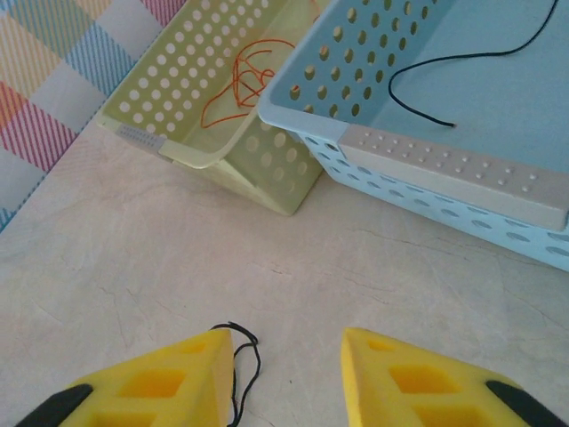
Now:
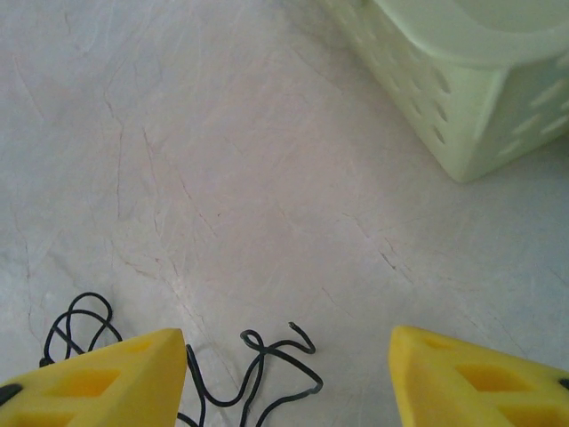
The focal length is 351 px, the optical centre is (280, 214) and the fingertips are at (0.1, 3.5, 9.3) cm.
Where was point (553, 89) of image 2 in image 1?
[265, 156]
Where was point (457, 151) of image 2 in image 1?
[268, 200]
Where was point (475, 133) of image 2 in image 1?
[254, 187]
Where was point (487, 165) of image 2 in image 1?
[292, 200]
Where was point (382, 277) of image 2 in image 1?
[277, 281]
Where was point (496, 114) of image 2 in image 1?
[248, 176]
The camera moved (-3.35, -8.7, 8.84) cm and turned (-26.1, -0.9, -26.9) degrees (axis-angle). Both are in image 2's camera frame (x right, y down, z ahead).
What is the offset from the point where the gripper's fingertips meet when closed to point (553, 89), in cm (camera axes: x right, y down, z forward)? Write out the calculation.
Same point in image 1: (265, 156)
Lens distortion: small
Without the rotation = (265, 156) rotated by (26.1, 0.9, 26.9) degrees = (344, -28)
Shift in x = 344 - 553 = -209 px
Pixels from centre = 344 - 280 = 64 px
Depth = (focal length × move right - pixels from centre × move ahead) / shift = (351 × (-3.35) - 64 × 8.84) / (-209) = (-1175.85 - 565.76) / (-209) = -1741.61 / (-209) = 8.3 cm
Right of the camera = (x - centre x) × depth / focal length = (553 - 280) × 8.3 / 351 = 6.5 cm
Down from the camera = (y - centre y) × depth / focal length = (89 - 214) × 8.3 / 351 = -3.0 cm
From the fingertips = (right, down, depth) - fingertips = (6.5, -3.0, 8.3) - (0.1, 3.5, 9.3) = (6.4, -6.5, -1.0) cm
Between the fingers? no
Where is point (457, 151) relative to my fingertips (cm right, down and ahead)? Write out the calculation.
Same point in image 1: (268, 200)
Lens distortion: small
Without the rotation = (268, 200) rotated by (26.1, 0.9, 26.9) degrees = (322, 28)
Shift in x = 322 - 457 = -135 px
Pixels from centre = 322 - 280 = 42 px
Depth = (focal length × move right - pixels from centre × move ahead) / shift = (351 × (-3.35) - 42 × 8.84) / (-135) = (-1175.85 - 371.28) / (-135) = -1547.13 / (-135) = 11.5 cm
Right of the camera = (x - centre x) × depth / focal length = (457 - 280) × 11.5 / 351 = 5.8 cm
Down from the camera = (y - centre y) × depth / focal length = (151 - 214) × 11.5 / 351 = -2.1 cm
From the fingertips = (right, down, depth) - fingertips = (5.8, -2.1, 11.5) - (0.1, 3.5, 9.3) = (5.7, -5.6, 2.2) cm
Between the fingers? no
